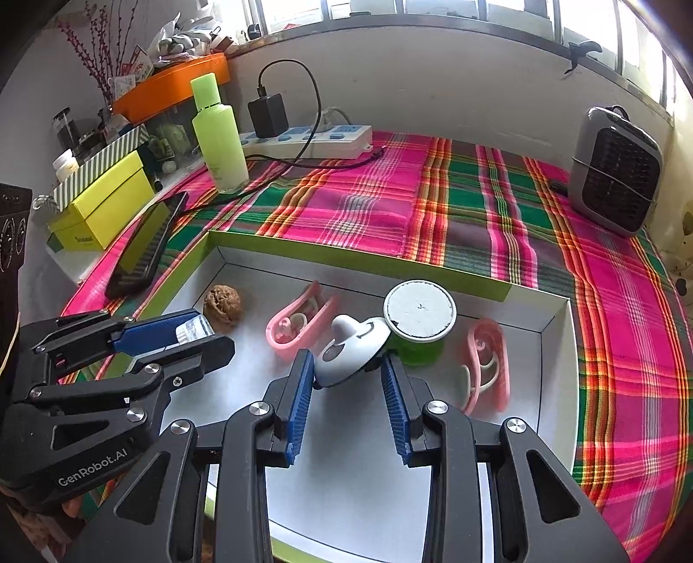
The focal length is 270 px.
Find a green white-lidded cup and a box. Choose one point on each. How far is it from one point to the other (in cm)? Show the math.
Green white-lidded cup: pixel (419, 323), depth ≈ 11.4 cm
Box: pixel (537, 390), depth ≈ 11.1 cm
Offset across the image ≈ 8.4 cm
Depth offset = 11.4 - 11.1 = 0.3 cm
Total distance = √(offset across the image² + depth offset²) = √(8.4² + 0.3²) = 8.4 cm
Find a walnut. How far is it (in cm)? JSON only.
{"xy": [222, 303], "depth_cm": 14.8}
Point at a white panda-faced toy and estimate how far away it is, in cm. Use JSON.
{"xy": [351, 351], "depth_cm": 10.5}
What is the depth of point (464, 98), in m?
0.332
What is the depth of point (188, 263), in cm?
16.6
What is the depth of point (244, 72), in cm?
40.5
